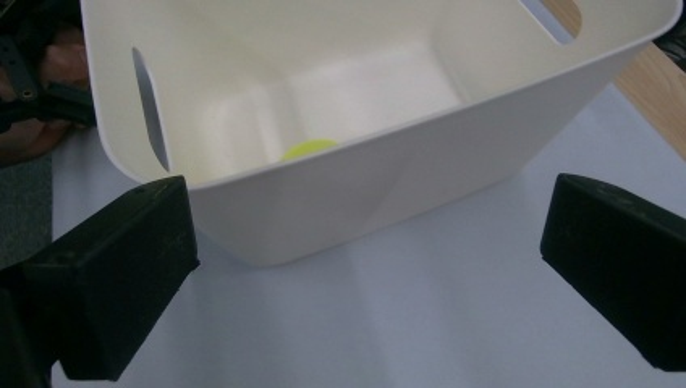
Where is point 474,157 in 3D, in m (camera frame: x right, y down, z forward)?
(0.072, -0.019, 0.190)

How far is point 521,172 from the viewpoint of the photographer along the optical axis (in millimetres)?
288

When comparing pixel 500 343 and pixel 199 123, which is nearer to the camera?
pixel 500 343

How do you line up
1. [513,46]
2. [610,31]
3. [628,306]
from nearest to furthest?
[628,306] → [610,31] → [513,46]

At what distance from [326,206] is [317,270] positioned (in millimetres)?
97

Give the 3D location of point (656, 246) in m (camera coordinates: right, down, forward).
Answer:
(0.057, 0.010, 0.063)

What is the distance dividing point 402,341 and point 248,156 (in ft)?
0.605

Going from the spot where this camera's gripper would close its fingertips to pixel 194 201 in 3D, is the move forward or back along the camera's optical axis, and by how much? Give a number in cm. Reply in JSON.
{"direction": "forward", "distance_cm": 2.0}

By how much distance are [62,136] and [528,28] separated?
0.384 meters

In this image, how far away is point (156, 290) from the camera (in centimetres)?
7.3

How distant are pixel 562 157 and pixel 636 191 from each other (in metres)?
0.060

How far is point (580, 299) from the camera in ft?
0.802

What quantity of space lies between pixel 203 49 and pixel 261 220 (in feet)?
0.577

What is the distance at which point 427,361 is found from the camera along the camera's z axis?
229 mm

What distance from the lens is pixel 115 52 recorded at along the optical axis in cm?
16.8

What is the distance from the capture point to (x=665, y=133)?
30.5 cm

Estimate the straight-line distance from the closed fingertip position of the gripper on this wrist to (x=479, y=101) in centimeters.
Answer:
6.6

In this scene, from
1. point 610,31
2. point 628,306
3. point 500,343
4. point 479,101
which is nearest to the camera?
point 628,306

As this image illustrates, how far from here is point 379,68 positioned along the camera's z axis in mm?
327

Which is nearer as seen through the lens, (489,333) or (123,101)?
(123,101)

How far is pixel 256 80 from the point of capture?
1.016 feet

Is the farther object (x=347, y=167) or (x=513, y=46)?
(x=513, y=46)

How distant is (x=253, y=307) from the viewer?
24.4cm

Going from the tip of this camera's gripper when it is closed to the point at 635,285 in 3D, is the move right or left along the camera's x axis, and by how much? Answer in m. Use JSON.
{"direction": "right", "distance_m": 0.048}

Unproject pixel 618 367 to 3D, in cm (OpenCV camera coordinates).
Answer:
(17.9, 11.3, 22.6)

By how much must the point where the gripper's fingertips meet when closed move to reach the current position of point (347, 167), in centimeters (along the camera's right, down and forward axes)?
(-0.7, -1.7, 3.1)

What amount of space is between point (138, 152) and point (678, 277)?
174 millimetres
